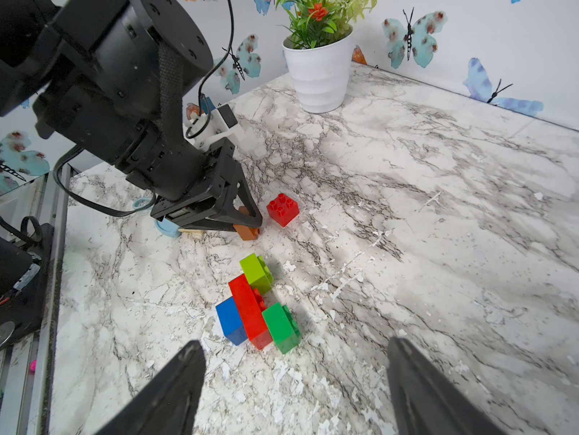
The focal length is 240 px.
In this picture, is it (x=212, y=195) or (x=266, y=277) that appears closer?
(x=212, y=195)

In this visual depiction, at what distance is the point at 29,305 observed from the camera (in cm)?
31.3

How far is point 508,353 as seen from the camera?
0.663 ft

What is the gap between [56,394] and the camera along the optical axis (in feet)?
0.826

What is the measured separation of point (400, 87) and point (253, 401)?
1.828 feet

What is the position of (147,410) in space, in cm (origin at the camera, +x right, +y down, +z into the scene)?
(-3.9, 4.9, 6.6)

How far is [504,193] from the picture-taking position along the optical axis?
299 mm

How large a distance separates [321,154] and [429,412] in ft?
1.226

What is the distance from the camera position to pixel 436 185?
1.069ft

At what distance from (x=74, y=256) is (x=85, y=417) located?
0.755 ft

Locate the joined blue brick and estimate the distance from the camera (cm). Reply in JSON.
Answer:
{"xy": [230, 318], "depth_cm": 23.4}

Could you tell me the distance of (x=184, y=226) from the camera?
247mm

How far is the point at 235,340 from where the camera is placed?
0.238 metres

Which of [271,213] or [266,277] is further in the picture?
[271,213]

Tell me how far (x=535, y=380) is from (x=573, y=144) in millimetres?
317

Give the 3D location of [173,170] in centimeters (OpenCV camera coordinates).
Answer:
(-9.9, -3.8, 20.8)

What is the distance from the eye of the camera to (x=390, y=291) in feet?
0.825

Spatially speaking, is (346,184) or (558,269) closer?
(558,269)
